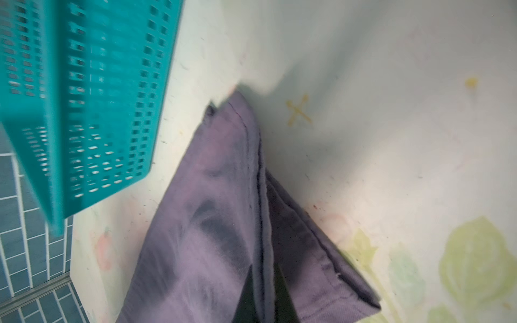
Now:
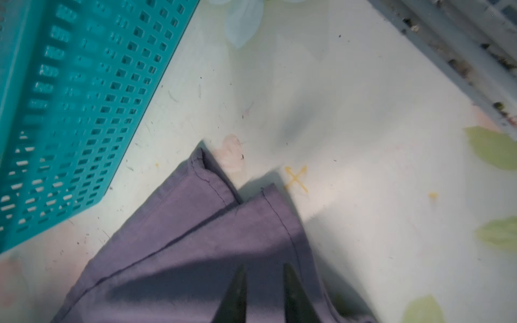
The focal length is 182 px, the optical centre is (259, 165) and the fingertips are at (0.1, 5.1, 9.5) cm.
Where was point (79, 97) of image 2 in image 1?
[105, 83]
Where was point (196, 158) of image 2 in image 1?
[206, 114]
